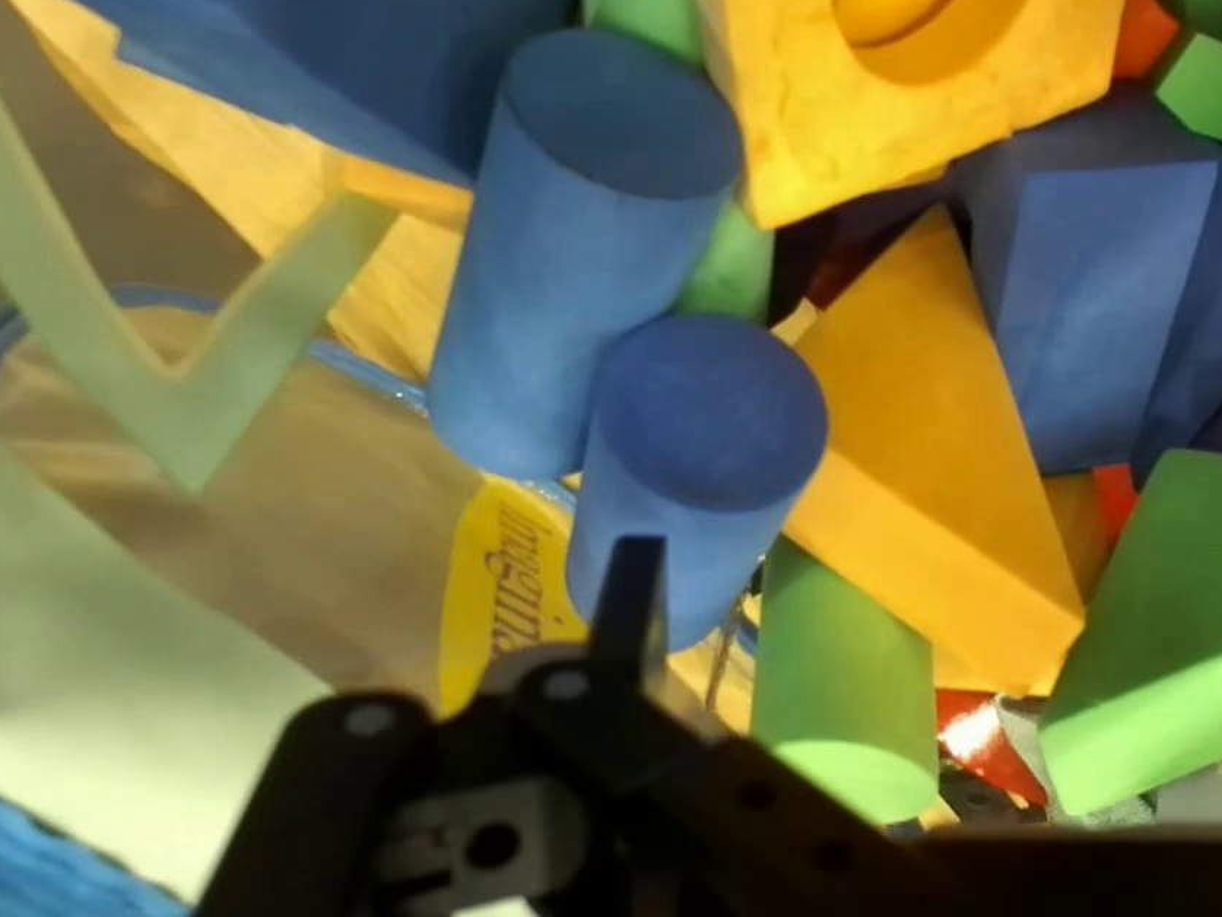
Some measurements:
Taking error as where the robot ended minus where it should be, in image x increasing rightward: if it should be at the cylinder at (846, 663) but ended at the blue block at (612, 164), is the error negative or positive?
negative
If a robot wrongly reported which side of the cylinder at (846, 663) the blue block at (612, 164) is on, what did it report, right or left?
right
